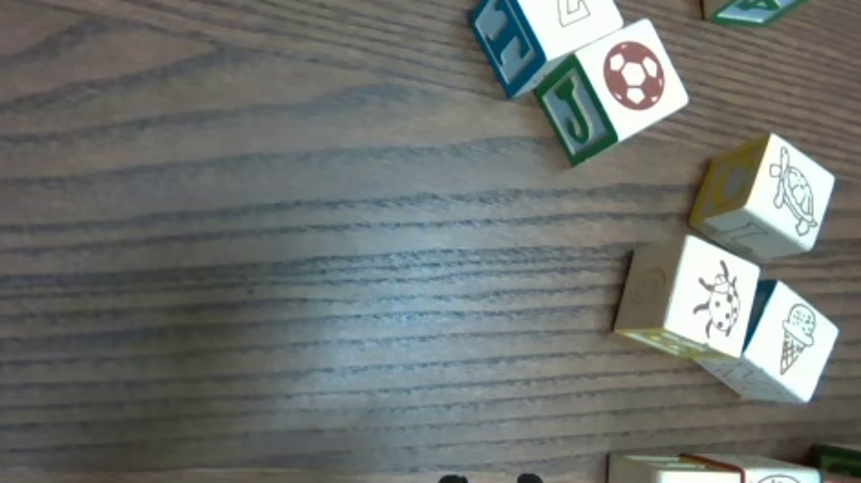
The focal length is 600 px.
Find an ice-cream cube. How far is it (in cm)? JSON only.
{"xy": [792, 341], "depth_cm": 19.0}
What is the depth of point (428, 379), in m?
0.181
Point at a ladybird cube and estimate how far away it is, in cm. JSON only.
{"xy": [693, 297], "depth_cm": 17.8}
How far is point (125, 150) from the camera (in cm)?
16.0
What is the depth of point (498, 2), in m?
0.175
